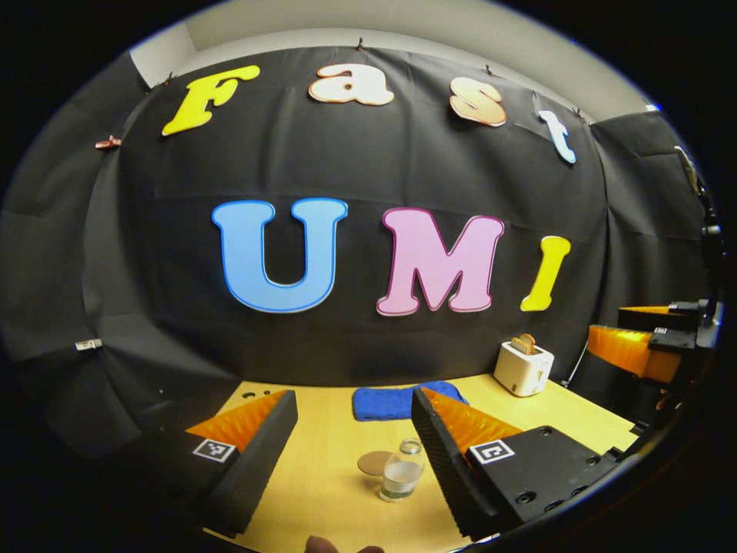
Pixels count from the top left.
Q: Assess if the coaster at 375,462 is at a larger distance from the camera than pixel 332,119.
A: nope
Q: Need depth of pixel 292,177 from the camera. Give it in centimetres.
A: 52.7 centimetres
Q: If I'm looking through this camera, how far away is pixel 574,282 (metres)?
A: 0.718 metres
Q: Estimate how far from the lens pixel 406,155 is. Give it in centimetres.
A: 55.8 centimetres
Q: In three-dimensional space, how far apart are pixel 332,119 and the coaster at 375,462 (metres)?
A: 0.949 metres
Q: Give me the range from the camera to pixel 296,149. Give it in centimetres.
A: 51.5 centimetres
